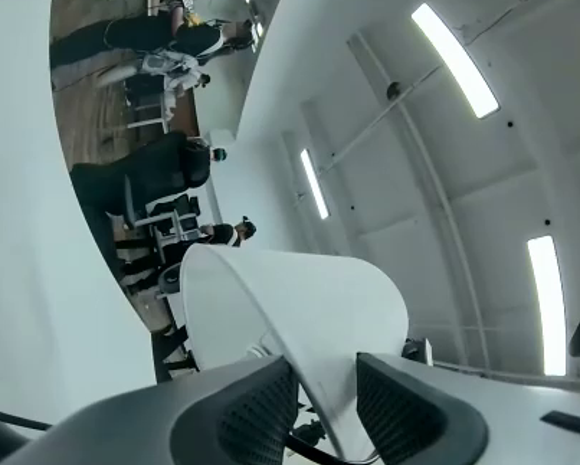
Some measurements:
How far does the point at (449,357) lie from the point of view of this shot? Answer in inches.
92.2 in
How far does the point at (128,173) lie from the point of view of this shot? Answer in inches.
38.6 in
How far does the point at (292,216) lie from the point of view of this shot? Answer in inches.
182.6 in
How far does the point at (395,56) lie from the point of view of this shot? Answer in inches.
90.7 in
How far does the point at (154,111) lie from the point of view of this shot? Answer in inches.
159.9 in
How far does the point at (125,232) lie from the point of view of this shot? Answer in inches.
103.7 in
